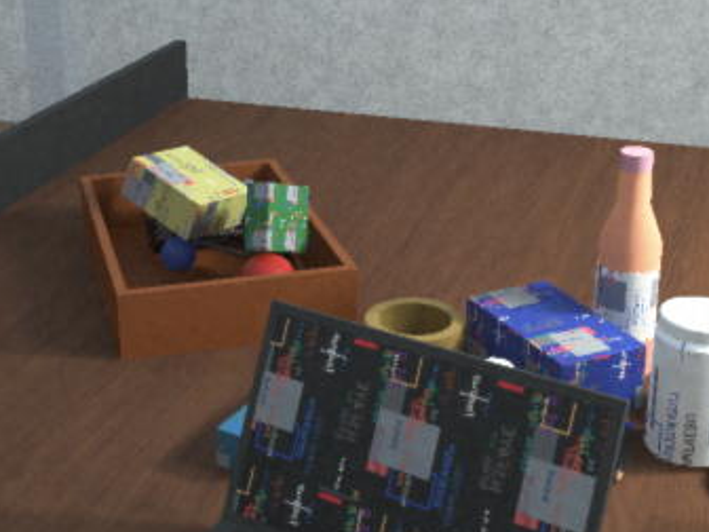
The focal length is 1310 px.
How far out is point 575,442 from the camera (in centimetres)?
96.5

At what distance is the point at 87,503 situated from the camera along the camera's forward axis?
113.7cm

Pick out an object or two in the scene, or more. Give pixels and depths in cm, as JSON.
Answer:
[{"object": "box", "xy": [556, 340], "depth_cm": 128.6}, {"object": "jar", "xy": [695, 383], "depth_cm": 117.1}, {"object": "bottle", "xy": [631, 254], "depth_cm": 130.7}]

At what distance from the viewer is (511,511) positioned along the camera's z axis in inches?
38.72

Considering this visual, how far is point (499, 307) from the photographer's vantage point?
1.353m

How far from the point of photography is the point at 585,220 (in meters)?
1.758

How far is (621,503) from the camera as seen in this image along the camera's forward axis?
1.158 metres

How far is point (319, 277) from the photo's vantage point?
1.409 meters

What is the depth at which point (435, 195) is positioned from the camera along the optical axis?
1.842 meters
